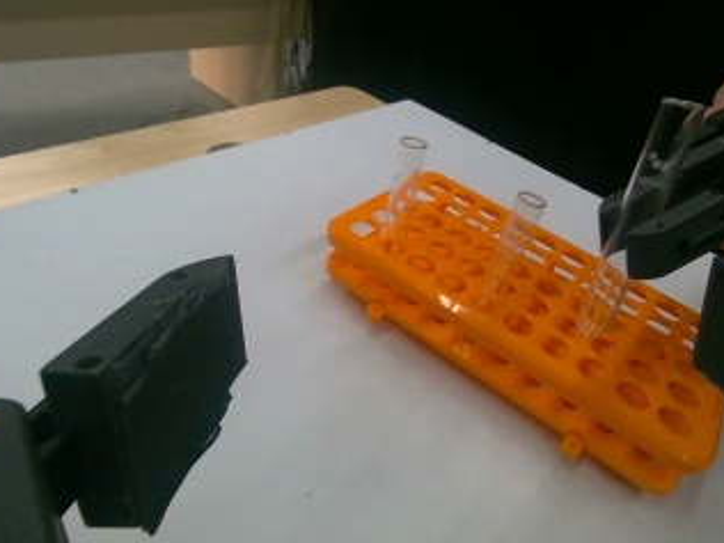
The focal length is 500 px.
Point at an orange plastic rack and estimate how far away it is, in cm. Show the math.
Pixel: (615, 388)
Endpoints: (334, 218), (719, 432)
Size in pixels = √((719 − 334)² + (432 − 218)²) = 440 px
Real size ≈ 24.2 cm
Depth = focal length × real size / size in pixels = 500 × 24.2 / 440 = 27.5 cm
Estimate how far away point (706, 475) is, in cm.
28.4
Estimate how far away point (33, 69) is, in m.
1.92
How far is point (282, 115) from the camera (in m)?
0.57
